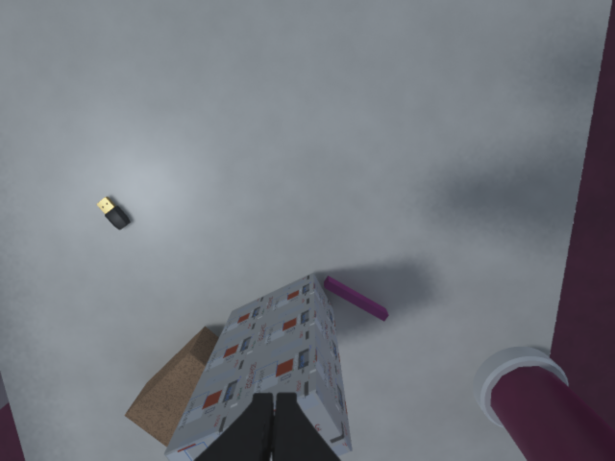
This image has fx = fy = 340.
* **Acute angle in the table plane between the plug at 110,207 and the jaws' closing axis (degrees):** 55 degrees
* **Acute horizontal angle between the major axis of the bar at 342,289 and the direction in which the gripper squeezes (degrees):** 32 degrees
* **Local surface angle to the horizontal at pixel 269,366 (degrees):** 90 degrees
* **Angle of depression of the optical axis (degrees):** 76 degrees
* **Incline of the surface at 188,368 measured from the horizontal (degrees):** 0 degrees
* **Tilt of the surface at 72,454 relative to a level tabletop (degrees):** 0 degrees
